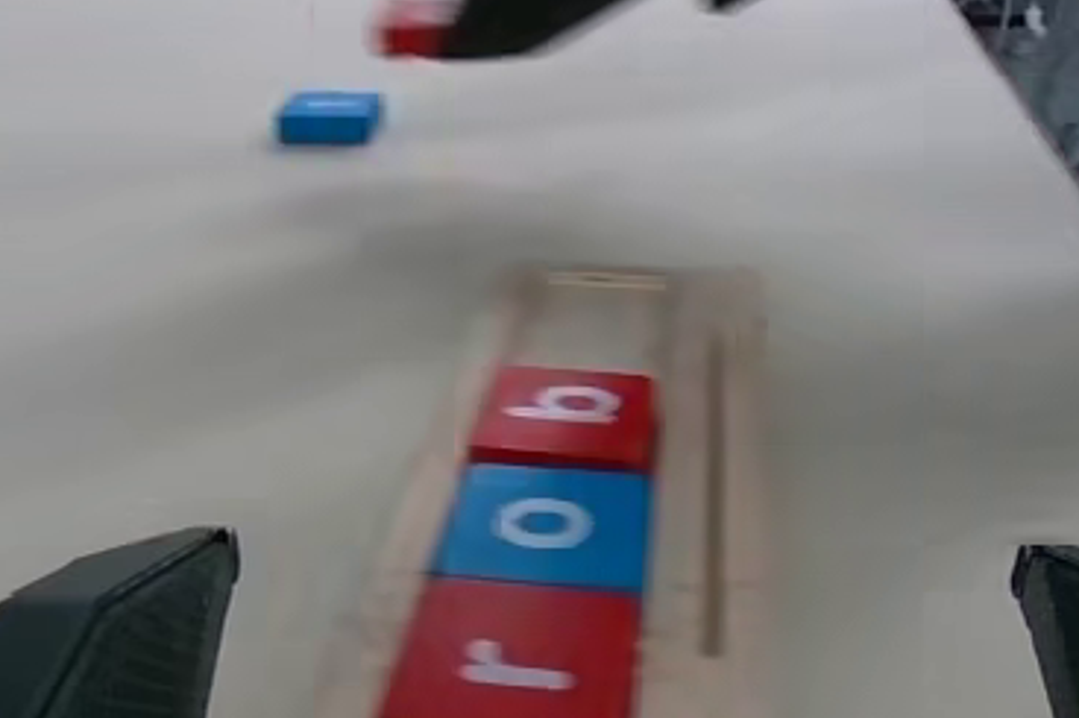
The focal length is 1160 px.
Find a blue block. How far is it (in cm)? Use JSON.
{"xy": [526, 526], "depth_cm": 17.3}
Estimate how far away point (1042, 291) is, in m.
0.28
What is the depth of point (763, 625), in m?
0.16
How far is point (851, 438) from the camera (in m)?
0.23
